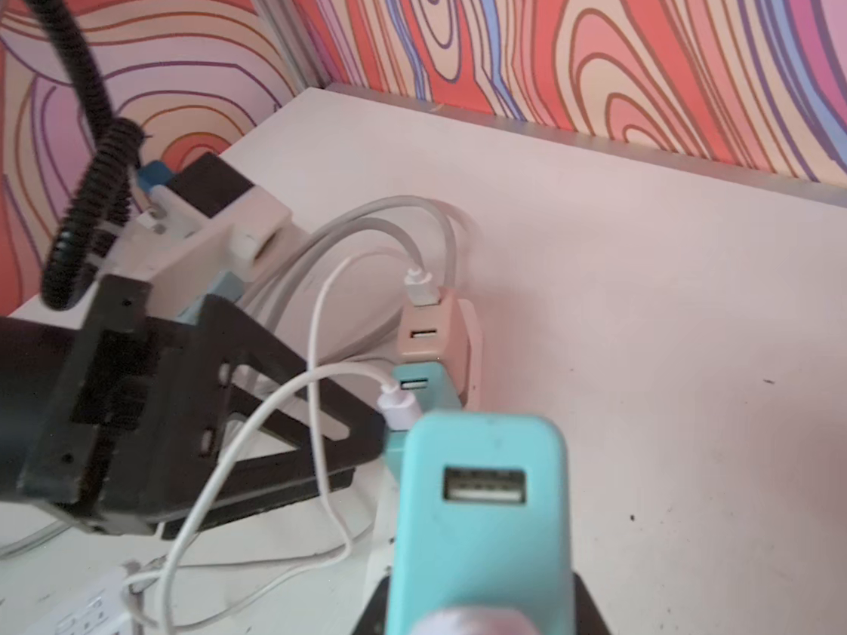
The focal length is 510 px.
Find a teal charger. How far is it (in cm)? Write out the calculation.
Position in the image: (451, 569)
Endpoints: (393, 569), (572, 581)
Apparent span = sqrt((572 - 393)**2 + (581 - 569)**2) = 179 px
Physical span ~ 2.6 cm
Depth = focal length * physical span / apparent span = 510 * 2.6 / 179 = 7.4 cm
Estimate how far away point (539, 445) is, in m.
0.080
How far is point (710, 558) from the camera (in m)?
0.207
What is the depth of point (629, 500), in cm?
23.1
